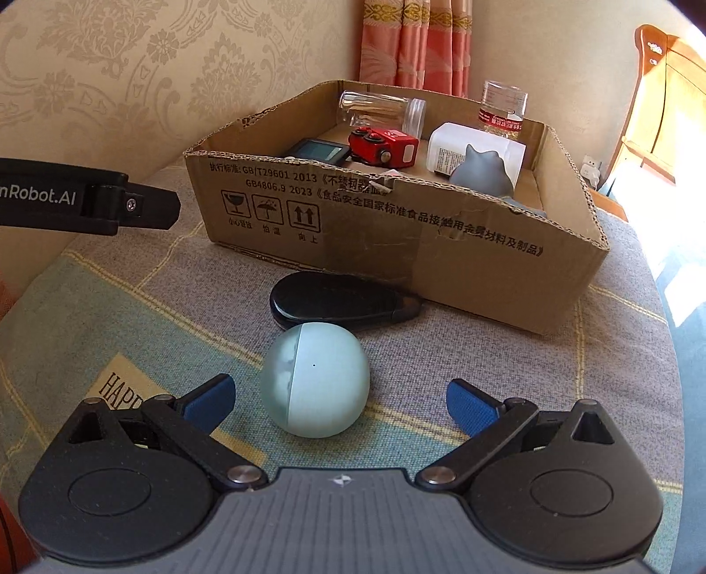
1. Numbering them 1 and 2 from the right in this photo, which gets number 1, the smooth pale-blue egg-shaped ball or the white bottle seen at 449,140?
the white bottle
2. Which of the white bottle seen at 449,140 or the smooth pale-blue egg-shaped ball could be slid right, as the camera sees it, without getting any closer to the other?
the white bottle
3. In a depth image where larger numbers mean farther from the camera, which would have the smaller value, the white bottle seen at 449,140 or the smooth pale-blue egg-shaped ball?
the smooth pale-blue egg-shaped ball
4. With one ping from a sonar on the camera, would it pick up the echo off the white bottle seen at 449,140 after the one off the smooth pale-blue egg-shaped ball?
yes
